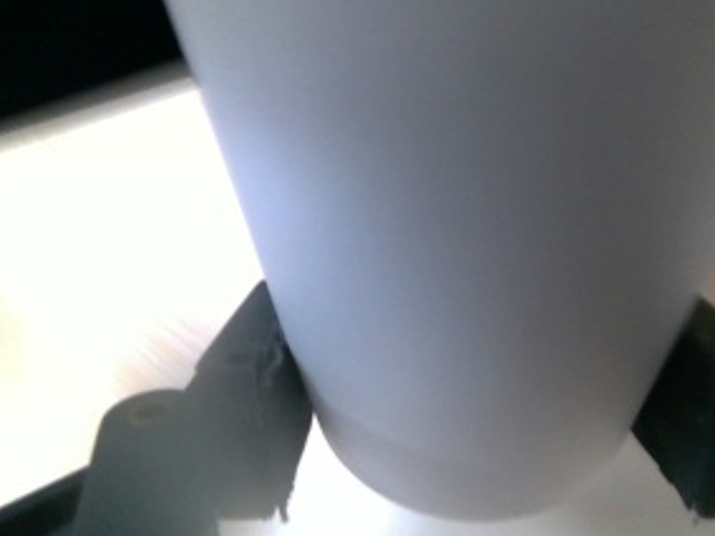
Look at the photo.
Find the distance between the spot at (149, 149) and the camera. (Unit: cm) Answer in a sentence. The camera sees the spot at (149, 149) at a depth of 42.7 cm.
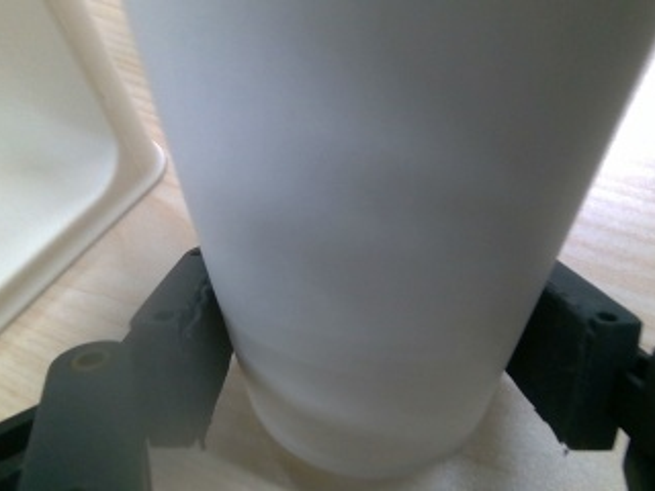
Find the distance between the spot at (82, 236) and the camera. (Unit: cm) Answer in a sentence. The camera sees the spot at (82, 236) at a depth of 13.6 cm.
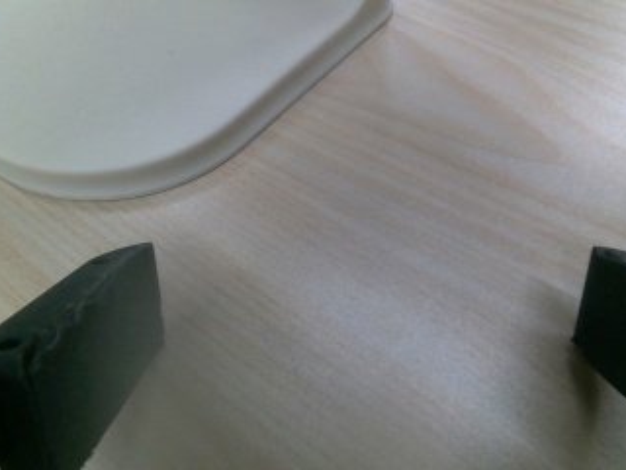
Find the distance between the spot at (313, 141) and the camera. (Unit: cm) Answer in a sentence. The camera sees the spot at (313, 141) at a depth of 12.3 cm.
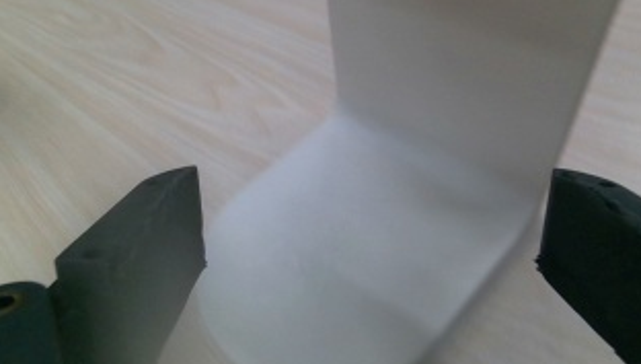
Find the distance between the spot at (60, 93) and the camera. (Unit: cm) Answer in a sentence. The camera sees the spot at (60, 93) at a depth of 29.5 cm.
